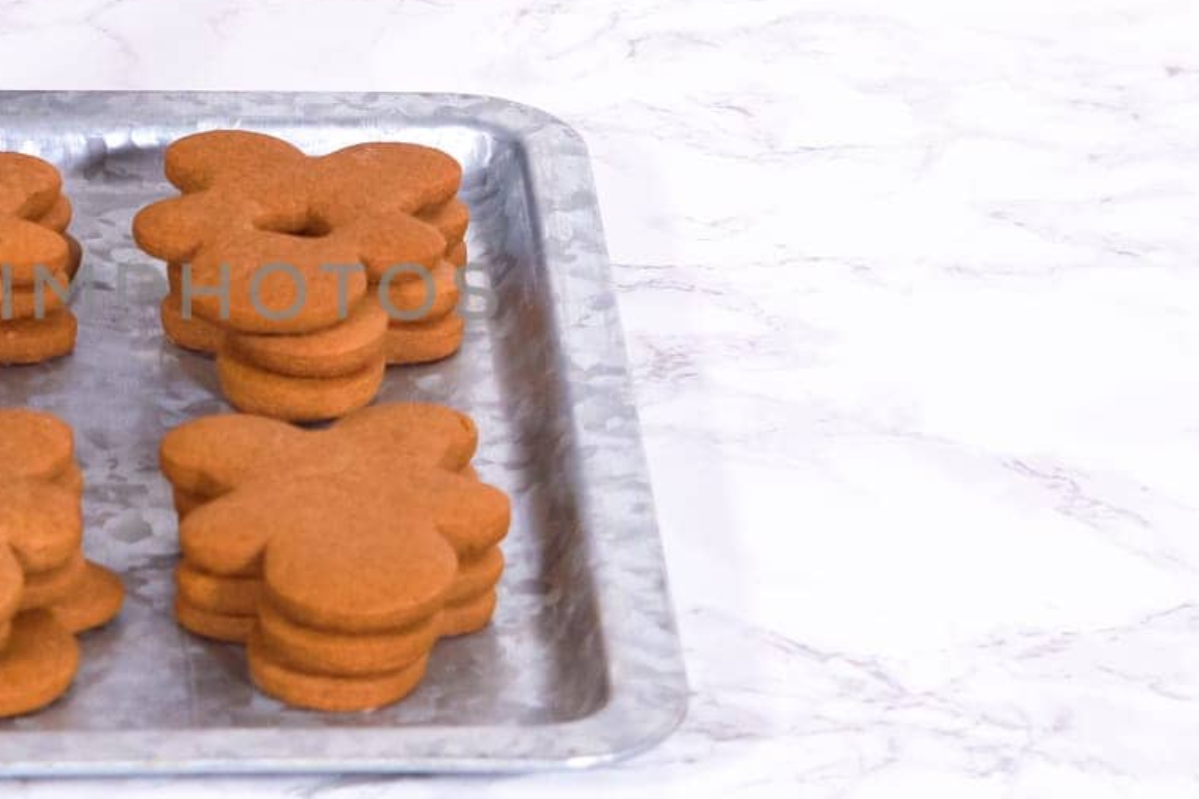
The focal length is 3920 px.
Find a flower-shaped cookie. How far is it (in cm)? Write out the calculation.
Position in the image: (299, 228)
Edges: (136, 241), (469, 215)
Apparent span = sqrt((469 - 136)^2 + (241 - 215)^2) = 334 px
Actual span: about 8.6 cm
Distance = focal length * actual span / apparent span = 3920 * 8.6 / 334 = 100.9 cm
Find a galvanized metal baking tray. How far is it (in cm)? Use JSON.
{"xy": [122, 404], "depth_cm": 100.0}
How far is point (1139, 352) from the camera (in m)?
1.03
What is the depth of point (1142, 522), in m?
0.97
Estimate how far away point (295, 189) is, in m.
1.03
